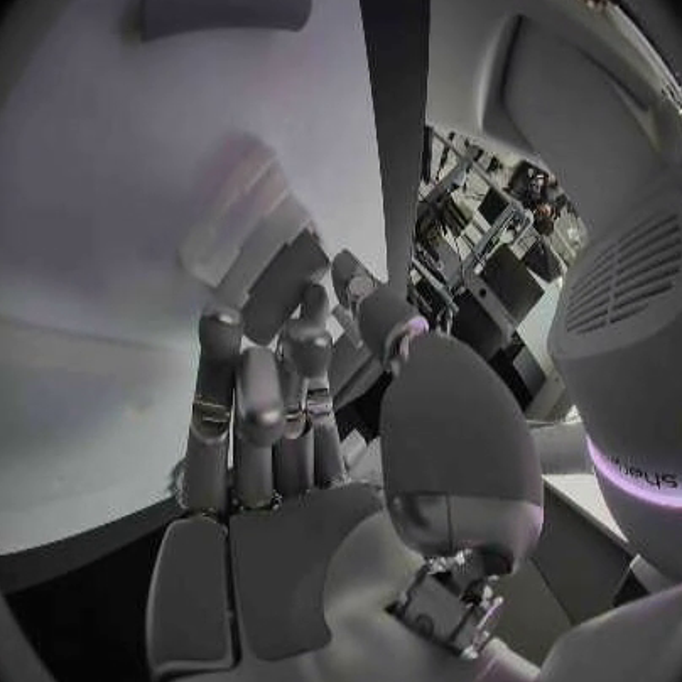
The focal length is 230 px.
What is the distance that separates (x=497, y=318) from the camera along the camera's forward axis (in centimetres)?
100.8

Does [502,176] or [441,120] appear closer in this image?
[441,120]

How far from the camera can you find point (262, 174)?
0.300 ft

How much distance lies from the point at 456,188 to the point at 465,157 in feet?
0.566

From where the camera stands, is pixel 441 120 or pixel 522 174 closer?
pixel 441 120

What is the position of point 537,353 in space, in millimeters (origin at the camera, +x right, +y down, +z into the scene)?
(3295, 134, 2950)

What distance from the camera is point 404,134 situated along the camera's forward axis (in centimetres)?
14.1

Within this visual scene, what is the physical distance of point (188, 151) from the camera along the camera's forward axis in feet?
0.200

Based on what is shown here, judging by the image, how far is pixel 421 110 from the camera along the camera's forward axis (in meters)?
0.133

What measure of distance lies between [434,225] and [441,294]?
34.8cm

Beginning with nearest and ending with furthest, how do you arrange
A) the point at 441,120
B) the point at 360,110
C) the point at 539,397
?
the point at 360,110 → the point at 441,120 → the point at 539,397

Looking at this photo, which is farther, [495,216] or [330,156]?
[495,216]

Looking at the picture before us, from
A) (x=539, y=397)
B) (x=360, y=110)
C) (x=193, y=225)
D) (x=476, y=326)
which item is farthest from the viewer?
(x=539, y=397)

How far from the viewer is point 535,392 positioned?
9.756 ft

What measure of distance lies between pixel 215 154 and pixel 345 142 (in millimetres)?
73

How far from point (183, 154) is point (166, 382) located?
11.1cm

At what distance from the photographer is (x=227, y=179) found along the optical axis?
0.264ft

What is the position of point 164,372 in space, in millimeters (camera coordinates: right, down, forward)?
(-108, 14, 114)

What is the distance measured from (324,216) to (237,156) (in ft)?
0.243

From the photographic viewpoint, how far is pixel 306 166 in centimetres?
10.6

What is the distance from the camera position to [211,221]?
0.087 m

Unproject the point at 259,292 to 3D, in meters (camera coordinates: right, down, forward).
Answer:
(-0.046, -0.022, 0.124)

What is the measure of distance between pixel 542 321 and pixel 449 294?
10.464 ft
